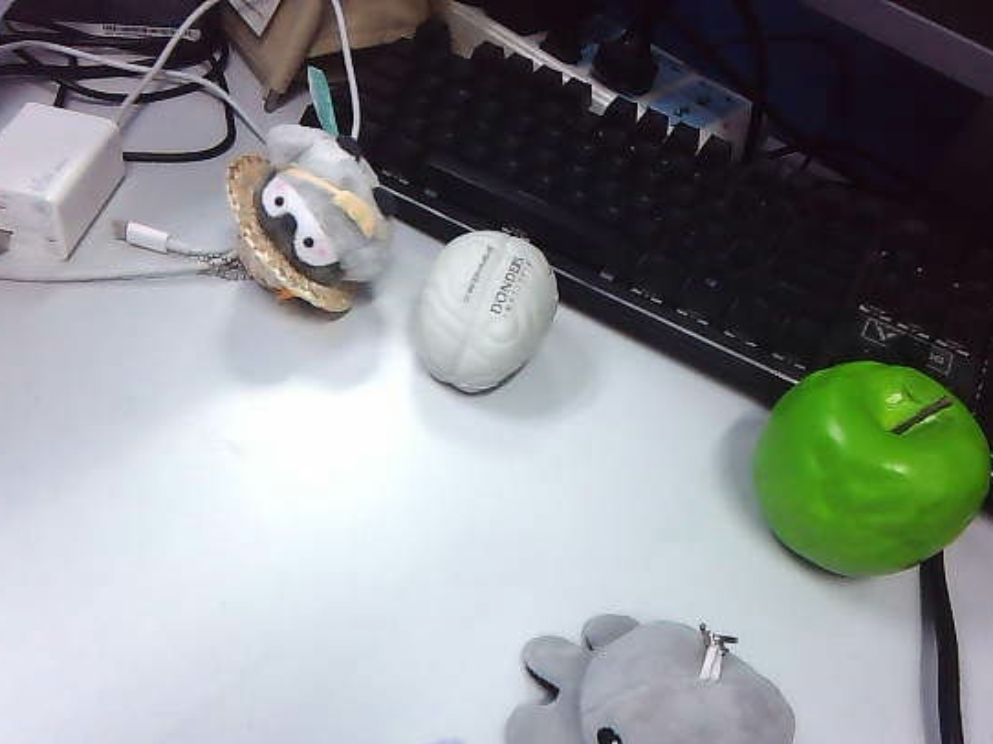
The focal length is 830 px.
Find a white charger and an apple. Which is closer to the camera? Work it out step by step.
White charger: pixel (41, 182), depth: about 34.9 cm
Apple: pixel (871, 468), depth: about 29.4 cm
Compare the depths: 29.4 < 34.9
Answer: apple
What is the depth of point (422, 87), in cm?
45.6
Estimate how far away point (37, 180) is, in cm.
35.0
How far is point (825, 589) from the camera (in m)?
0.333
